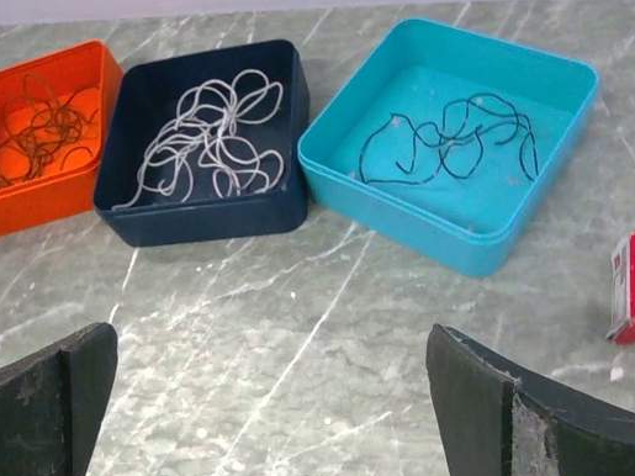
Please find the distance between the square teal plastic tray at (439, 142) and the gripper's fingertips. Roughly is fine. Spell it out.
Thirty-eight centimetres.
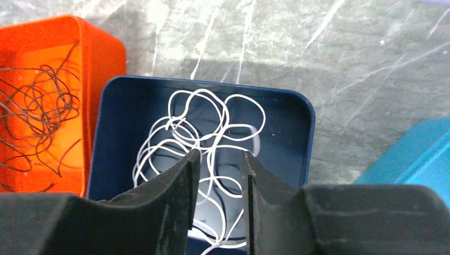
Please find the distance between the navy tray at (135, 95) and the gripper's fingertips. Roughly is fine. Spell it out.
Thirteen centimetres.
